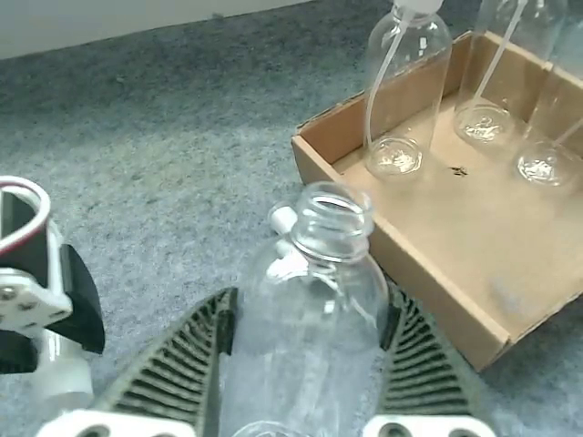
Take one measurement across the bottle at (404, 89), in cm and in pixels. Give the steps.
True span ≈ 3.9 cm
Opposite edges: (367, 87), (442, 91)
Apparent span = √((442 − 367)² + (91 − 87)²) = 75 px
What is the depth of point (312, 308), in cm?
10.9
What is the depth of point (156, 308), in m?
0.232
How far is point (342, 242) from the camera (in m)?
0.104
